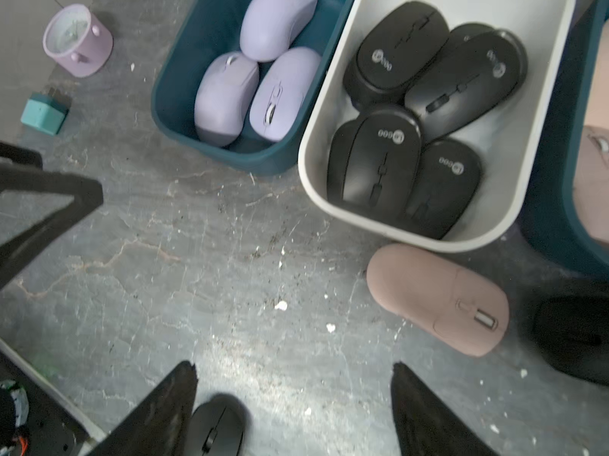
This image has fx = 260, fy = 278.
I'm aiming for the white bin at <528, 165>: left or right from here?
right
Suppose you drive the end effector forward by 7 centimetres. Would you still come up short of the white bin at <528, 165>? Yes or no?
yes
